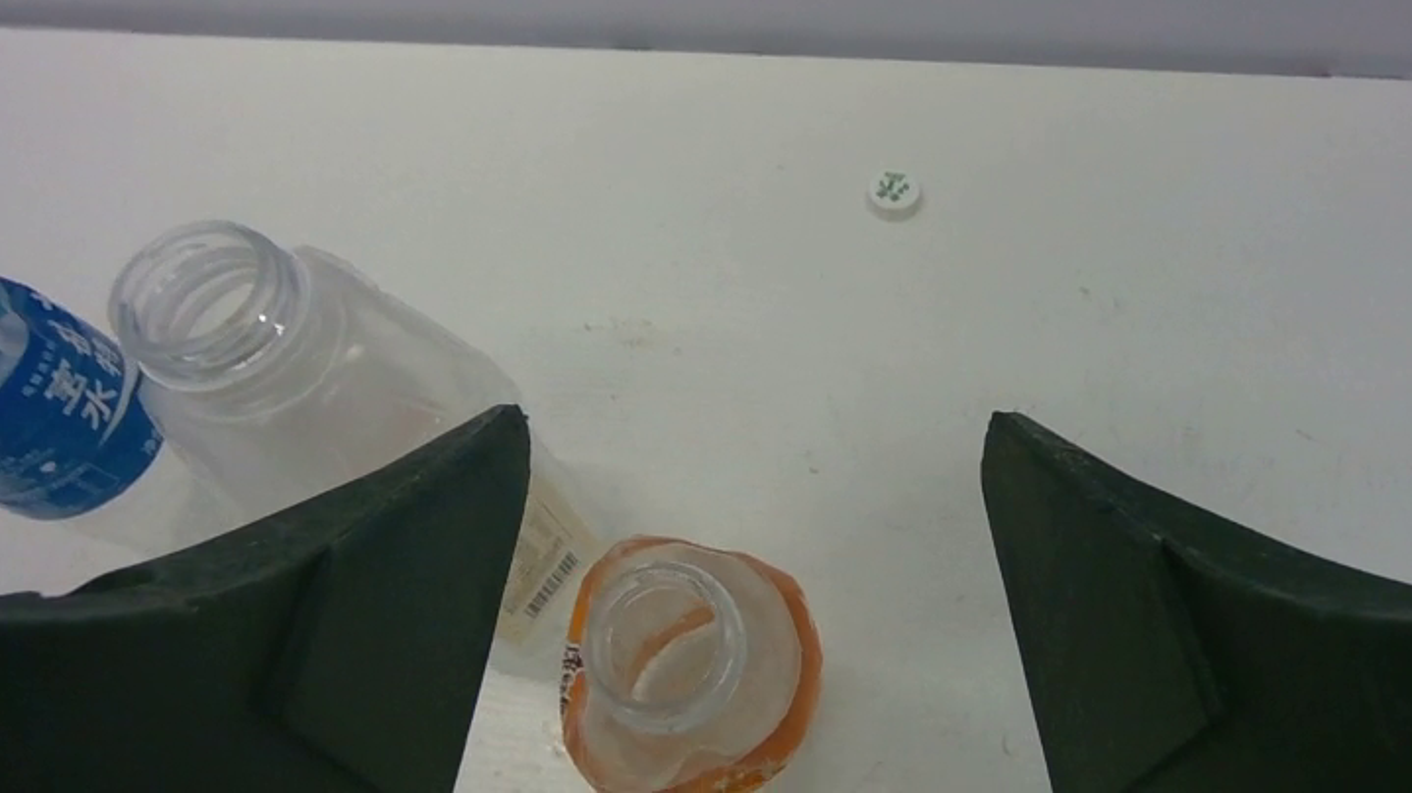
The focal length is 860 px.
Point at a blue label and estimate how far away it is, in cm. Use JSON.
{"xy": [57, 440], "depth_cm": 26.7}
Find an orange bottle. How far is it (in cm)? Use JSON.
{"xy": [694, 656], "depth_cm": 18.4}
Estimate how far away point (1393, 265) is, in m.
0.448
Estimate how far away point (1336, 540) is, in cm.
37.4
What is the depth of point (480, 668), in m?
0.127
